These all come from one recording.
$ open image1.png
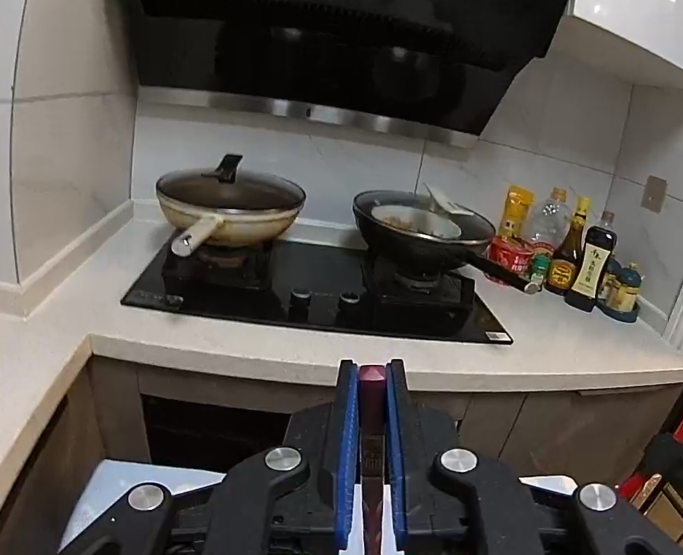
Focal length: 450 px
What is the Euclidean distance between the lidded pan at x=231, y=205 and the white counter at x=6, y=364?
19.7 inches
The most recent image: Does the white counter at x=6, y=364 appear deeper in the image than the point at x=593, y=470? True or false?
false
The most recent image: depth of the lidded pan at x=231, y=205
32.5 inches
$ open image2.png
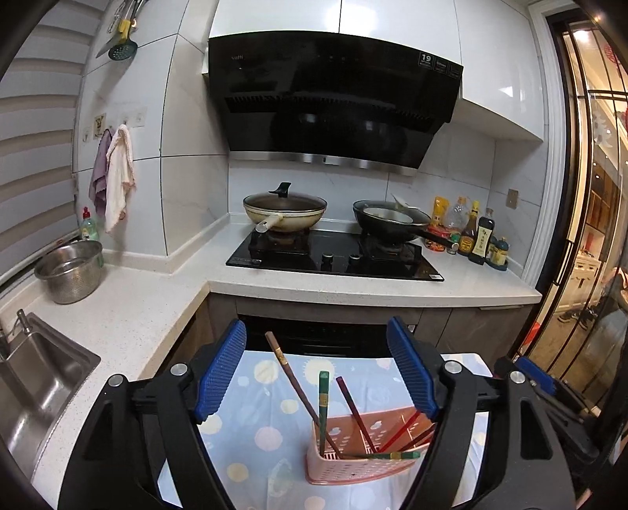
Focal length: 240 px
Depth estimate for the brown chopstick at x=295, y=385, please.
9.5 inches
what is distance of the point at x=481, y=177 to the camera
42.9 inches
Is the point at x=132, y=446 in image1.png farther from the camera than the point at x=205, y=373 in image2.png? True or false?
true
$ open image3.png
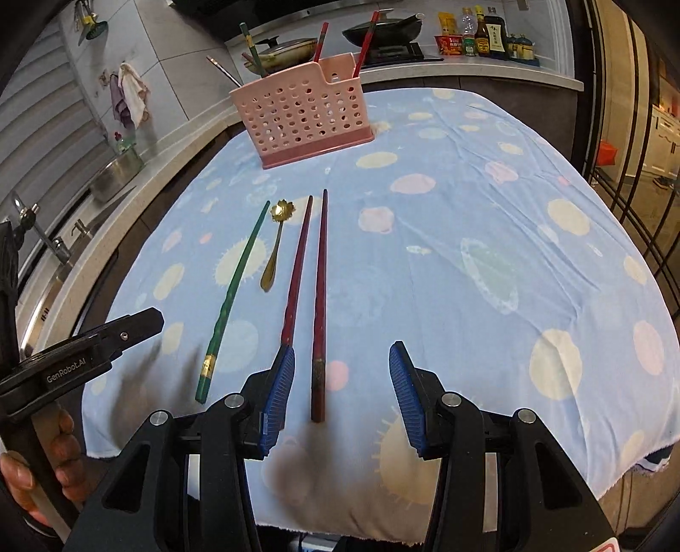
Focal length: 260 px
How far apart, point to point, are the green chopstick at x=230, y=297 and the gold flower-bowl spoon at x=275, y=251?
2.4 inches
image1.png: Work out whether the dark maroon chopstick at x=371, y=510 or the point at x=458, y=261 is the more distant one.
the point at x=458, y=261
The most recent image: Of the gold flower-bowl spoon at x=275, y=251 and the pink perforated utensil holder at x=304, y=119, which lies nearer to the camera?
the gold flower-bowl spoon
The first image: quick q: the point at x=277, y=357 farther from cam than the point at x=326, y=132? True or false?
false
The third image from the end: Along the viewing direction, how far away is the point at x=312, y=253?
44.3 inches
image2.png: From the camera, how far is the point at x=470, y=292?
27.8 inches
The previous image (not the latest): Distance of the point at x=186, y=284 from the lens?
24.4 inches
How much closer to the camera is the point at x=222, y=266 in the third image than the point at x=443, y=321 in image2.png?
19.0 inches
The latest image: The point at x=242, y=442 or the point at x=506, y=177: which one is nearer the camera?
the point at x=242, y=442
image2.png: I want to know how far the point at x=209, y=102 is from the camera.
28.8 inches
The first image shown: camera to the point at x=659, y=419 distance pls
35.6 inches
